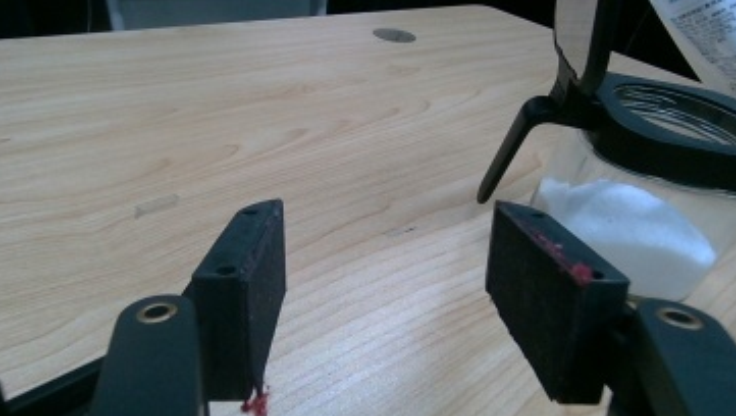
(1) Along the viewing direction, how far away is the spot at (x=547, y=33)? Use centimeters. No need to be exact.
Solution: roughly 59 centimetres
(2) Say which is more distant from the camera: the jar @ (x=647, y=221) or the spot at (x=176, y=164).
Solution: the spot at (x=176, y=164)
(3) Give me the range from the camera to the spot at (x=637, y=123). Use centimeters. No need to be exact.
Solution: roughly 17 centimetres
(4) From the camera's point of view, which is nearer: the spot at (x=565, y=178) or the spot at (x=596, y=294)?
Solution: the spot at (x=596, y=294)
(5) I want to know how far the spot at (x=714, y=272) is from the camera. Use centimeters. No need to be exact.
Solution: roughly 24 centimetres
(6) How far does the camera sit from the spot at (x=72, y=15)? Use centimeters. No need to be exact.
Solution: roughly 139 centimetres
